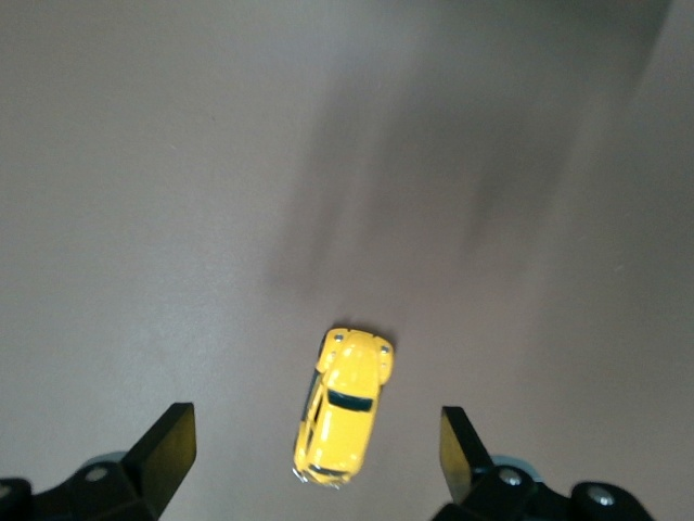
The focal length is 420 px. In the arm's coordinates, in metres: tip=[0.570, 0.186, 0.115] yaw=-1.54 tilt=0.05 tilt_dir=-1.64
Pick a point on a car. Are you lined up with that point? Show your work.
Car: pixel (352, 369)
Where the gripper would land: (323, 329)
Error right in the picture ≈ 0.018 m
Error up in the picture ≈ -0.020 m
Picture right, in the arm's axes = (cos(yaw), sin(yaw)) = (cos(-1.54), sin(-1.54)) = (0.031, -1.000)
Picture up, in the arm's axes = (-sin(yaw), cos(yaw)) = (1.000, 0.031)
Move = error right × picture right + error up × picture up = 0.018 × (0.031, -1.000) + (-0.020) × (1.000, 0.031) = (-0.019, -0.019) m
Target = tip + move = (0.570, 0.186) + (-0.019, -0.019) = (0.551, 0.167) m
Length of the move = √((-0.019)² + (-0.019)²) = 0.027 m
Lined up (within 0.02 m)? 0.027 ≥ 0.02, so no
